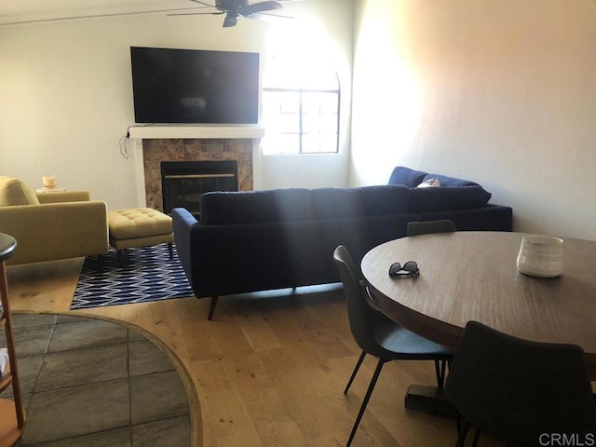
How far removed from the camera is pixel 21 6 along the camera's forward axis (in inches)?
213

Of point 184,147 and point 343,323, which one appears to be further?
point 184,147

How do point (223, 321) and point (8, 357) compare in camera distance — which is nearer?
point (8, 357)

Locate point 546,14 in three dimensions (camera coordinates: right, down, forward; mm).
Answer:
(1943, -1637, 3721)

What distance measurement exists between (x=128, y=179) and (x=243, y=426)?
5031mm

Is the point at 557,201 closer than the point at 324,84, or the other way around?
the point at 557,201

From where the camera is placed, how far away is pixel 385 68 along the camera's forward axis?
20.3 feet

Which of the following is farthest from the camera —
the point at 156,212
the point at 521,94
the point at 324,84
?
the point at 324,84

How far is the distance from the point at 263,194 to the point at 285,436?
5.30 feet

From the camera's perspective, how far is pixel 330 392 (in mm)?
2379

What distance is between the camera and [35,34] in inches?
230

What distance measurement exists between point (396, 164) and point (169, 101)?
313 cm

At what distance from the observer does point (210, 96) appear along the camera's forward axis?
21.7 ft

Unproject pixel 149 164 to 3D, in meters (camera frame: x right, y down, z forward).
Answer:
(-2.01, -0.80, 6.43)

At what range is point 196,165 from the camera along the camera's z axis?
6.67 meters

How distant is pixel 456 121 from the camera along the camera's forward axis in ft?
15.8

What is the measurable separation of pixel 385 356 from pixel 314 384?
756 millimetres

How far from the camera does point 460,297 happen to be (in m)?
1.52

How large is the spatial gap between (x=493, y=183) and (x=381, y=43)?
111 inches

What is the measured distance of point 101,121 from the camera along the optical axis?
20.5ft

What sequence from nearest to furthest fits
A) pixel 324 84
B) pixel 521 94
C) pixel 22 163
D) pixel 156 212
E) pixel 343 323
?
pixel 343 323 < pixel 521 94 < pixel 156 212 < pixel 22 163 < pixel 324 84

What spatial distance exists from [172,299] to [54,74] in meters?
3.98

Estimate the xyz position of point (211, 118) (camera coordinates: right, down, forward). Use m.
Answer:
(-1.21, -1.47, 6.68)
